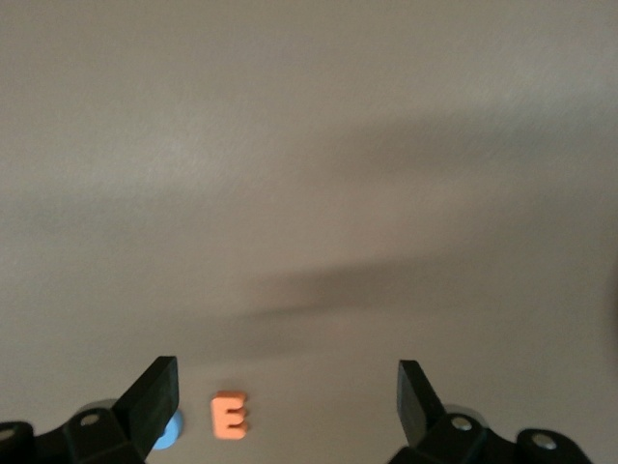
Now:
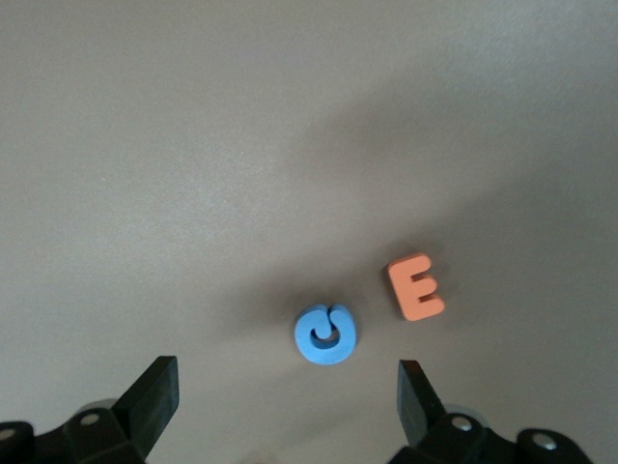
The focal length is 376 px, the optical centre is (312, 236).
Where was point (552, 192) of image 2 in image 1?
[342, 382]
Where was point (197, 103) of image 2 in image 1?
[104, 237]
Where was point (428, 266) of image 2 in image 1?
[240, 406]
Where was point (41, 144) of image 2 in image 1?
out of view
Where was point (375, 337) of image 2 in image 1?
[194, 437]
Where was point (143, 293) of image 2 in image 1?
[23, 354]
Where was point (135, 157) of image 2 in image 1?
[45, 257]
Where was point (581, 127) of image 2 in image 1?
[373, 347]
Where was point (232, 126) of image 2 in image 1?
[127, 262]
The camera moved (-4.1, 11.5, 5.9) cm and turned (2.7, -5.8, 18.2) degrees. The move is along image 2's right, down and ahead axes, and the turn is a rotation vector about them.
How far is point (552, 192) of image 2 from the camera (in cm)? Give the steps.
In image 1: (342, 382)
Lens distortion: small
Without the rotation = (342, 382) rotated by (-2.7, 5.8, -18.2) degrees = (430, 382)
Disparity in y = 382 − 192 = 190 px
Pixels from centre = 382 − 236 = 146 px
Depth = (focal length × move down − pixels from centre × move ahead) ÷ disparity = (376 × 11.5 − 146 × 5.9) ÷ 190 = (4324 − 861.4) ÷ 190 = 3462.6 ÷ 190 = 18.2 cm
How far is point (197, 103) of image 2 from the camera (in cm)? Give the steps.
In image 1: (104, 237)
Lens distortion: small
Without the rotation = (104, 237) rotated by (-2.7, 5.8, -18.2) degrees = (163, 310)
Disparity in y = 310 − 103 = 207 px
Pixels from centre = 310 − 236 = 74 px
Depth = (focal length × move down − pixels from centre × move ahead) ÷ disparity = (376 × 11.5 − 74 × 5.9) ÷ 207 = (4324 − 436.6) ÷ 207 = 3887.4 ÷ 207 = 18.8 cm
